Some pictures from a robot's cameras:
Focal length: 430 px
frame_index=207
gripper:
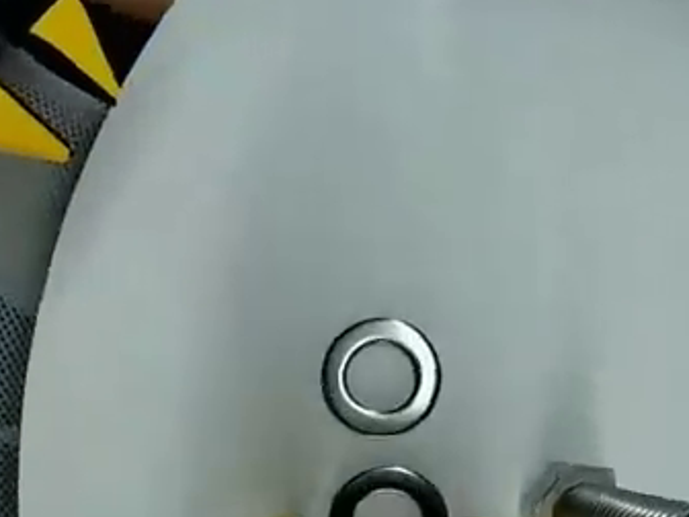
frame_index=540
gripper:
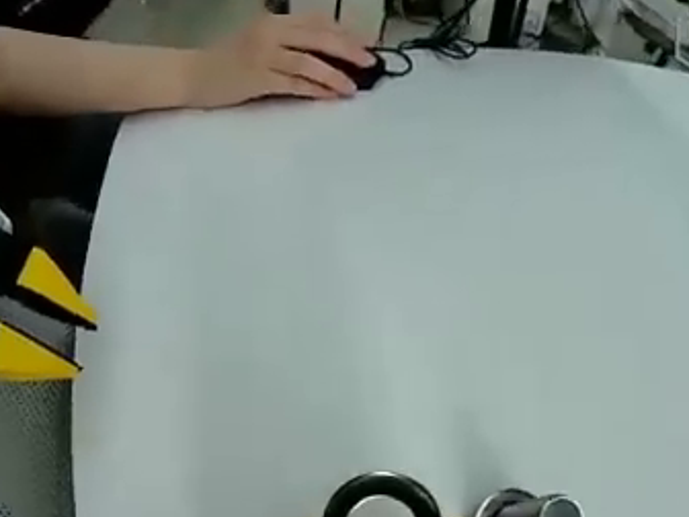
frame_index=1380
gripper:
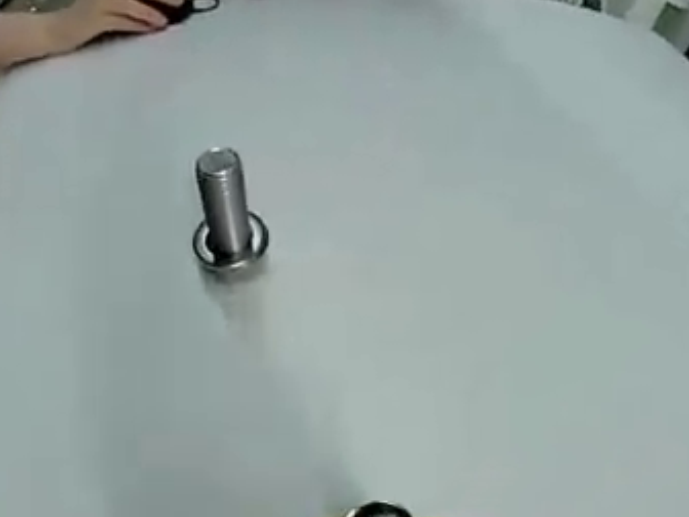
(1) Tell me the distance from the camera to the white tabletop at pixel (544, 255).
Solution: roughly 24.3 cm
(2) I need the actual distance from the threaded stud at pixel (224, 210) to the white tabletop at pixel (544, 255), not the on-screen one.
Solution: roughly 18.3 cm
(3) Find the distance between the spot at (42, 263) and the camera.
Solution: roughly 21.0 cm
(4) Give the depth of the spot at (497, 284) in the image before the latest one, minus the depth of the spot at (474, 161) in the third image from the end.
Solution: 7.7 cm
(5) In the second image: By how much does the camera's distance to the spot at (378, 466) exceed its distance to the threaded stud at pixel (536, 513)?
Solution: roughly 7.1 cm
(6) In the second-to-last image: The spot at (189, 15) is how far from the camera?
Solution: roughly 240.2 cm
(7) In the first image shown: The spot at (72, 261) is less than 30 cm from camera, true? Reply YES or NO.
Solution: YES
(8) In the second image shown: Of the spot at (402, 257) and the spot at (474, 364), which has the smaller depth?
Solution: the spot at (474, 364)
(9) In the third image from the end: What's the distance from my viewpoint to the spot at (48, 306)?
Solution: roughly 14.9 cm
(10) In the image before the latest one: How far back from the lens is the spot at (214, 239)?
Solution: roughly 26.5 cm
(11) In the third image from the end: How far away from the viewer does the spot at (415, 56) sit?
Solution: roughly 18.2 cm
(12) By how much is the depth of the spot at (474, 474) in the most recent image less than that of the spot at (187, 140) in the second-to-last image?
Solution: 16.5 cm
